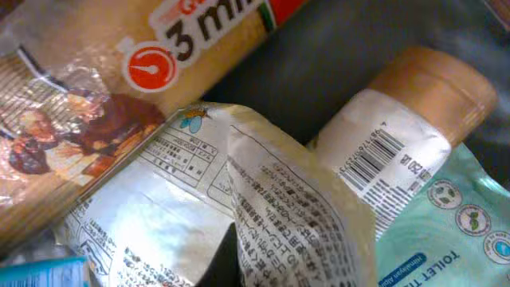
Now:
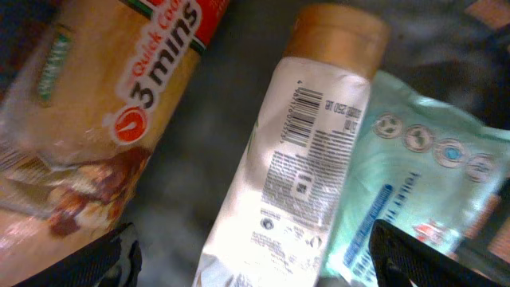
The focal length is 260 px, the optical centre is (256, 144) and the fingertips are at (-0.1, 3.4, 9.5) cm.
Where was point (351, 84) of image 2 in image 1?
[436, 147]
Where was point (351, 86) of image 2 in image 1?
[435, 149]
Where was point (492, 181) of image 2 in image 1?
out of view
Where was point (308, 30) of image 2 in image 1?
[414, 73]
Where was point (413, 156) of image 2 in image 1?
[460, 236]
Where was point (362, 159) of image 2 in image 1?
[403, 217]
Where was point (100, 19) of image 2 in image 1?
out of view
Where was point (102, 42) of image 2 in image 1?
out of view
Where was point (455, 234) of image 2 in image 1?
out of view
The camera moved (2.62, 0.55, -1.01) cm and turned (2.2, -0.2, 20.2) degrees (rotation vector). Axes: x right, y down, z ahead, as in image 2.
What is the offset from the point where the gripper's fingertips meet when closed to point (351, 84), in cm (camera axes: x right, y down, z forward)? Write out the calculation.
Same point in image 1: (436, 147)
Lens distortion: small
With the camera's turn undone = (436, 147) rotated by (-2.2, 0.2, -20.2) degrees = (428, 94)
Shift in x = 428 - 351 = 77 px
Pixels from centre = 428 - 256 = 172 px
Depth = (focal length · move right - pixels from centre · move ahead) / shift = (260 · 2.62 - 172 · (-1.01)) / 77 = (681.2 - (-173.72)) / 77 = 854.92 / 77 = 11.1 cm
Right of the camera = (x - centre x) · depth / focal length = (351 - 256) · 11.1 / 260 = 4.1 cm
Down from the camera = (y - centre y) · depth / focal length = (84 - 144) · 11.1 / 260 = -2.6 cm
Offset = (right, down, depth) - fingertips = (4.1, -2.6, 11.1) - (-0.1, 3.4, 9.5) = (4.2, -6.0, 1.6) cm
Between the fingers? no
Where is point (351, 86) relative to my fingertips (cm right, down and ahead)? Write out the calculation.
Same point in image 1: (435, 149)
Lens distortion: small
With the camera's turn undone = (435, 149) rotated by (-2.2, 0.2, -20.2) degrees = (428, 97)
Shift in x = 428 - 351 = 77 px
Pixels from centre = 428 - 256 = 172 px
Depth = (focal length · move right - pixels from centre · move ahead) / shift = (260 · 2.62 - 172 · (-1.01)) / 77 = (681.2 - (-173.72)) / 77 = 854.92 / 77 = 11.1 cm
Right of the camera = (x - centre x) · depth / focal length = (351 - 256) · 11.1 / 260 = 4.1 cm
Down from the camera = (y - centre y) · depth / focal length = (86 - 144) · 11.1 / 260 = -2.5 cm
Offset = (right, down, depth) - fingertips = (4.1, -2.5, 11.1) - (-0.1, 3.4, 9.5) = (4.2, -5.9, 1.6) cm
Between the fingers? no
